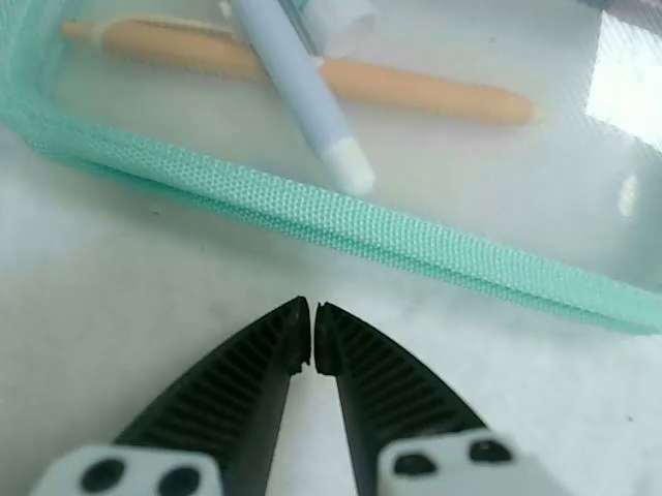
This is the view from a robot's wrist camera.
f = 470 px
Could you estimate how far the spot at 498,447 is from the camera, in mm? Maybe 76 mm.
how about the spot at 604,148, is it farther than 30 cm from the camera no
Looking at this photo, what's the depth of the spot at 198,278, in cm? The spot at 198,278 sits about 15.7 cm away.
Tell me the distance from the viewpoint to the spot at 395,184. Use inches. Roughly 6.6 in.
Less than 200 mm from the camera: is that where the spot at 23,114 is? yes
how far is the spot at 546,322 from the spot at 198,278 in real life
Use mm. Roughly 122 mm.
